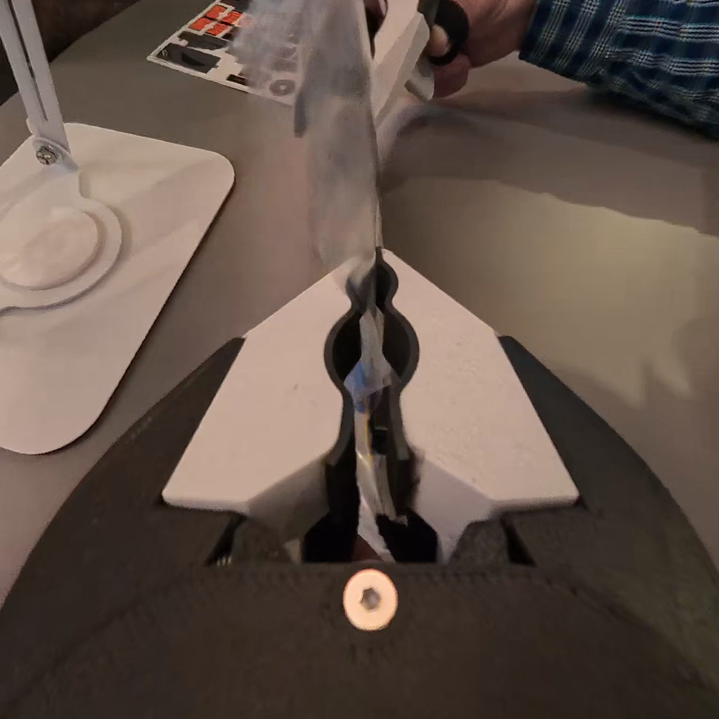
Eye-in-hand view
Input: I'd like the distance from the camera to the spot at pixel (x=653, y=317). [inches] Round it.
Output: about 10 inches
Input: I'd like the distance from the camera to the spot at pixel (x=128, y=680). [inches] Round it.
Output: about 2 inches
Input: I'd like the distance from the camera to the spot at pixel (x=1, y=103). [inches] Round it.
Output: about 13 inches
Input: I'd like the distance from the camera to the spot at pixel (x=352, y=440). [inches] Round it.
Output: about 3 inches
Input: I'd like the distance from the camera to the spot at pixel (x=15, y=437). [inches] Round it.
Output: about 9 inches
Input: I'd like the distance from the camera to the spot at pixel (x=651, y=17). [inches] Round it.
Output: about 10 inches
